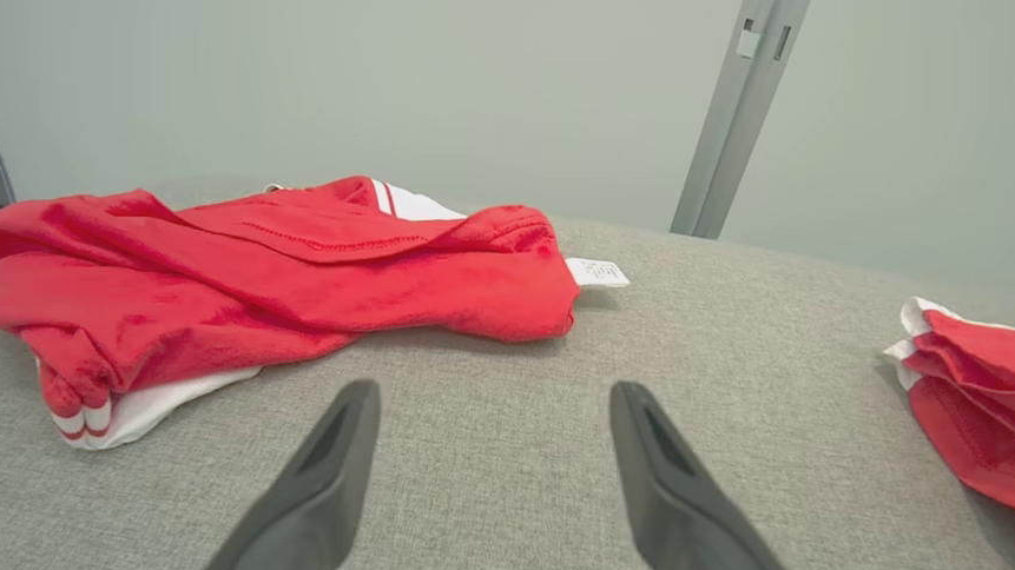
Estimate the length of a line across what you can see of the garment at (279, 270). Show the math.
Actual span: about 25.7 cm
Endpoints: (19, 335), (533, 208)
Span in pixels = sqrt((533 - 19)^2 + (335 - 208)^2) = 529 px
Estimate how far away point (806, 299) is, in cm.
36.3
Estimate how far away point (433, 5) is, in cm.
65.1
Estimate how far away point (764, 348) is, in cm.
30.6
